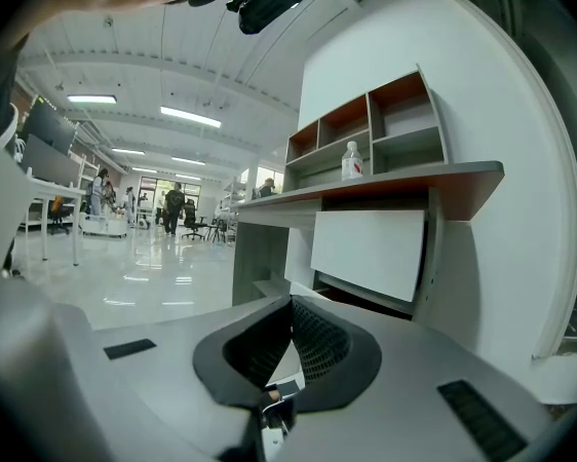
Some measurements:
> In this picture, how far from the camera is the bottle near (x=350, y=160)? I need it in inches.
17.3 in
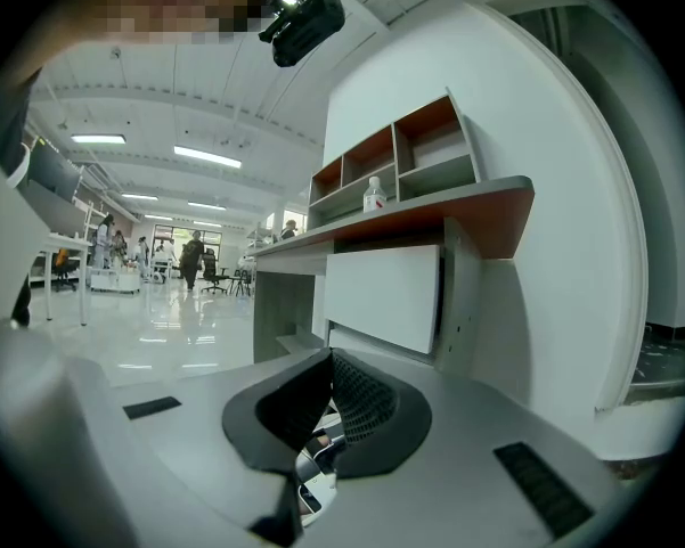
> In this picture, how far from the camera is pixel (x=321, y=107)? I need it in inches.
69.3 in
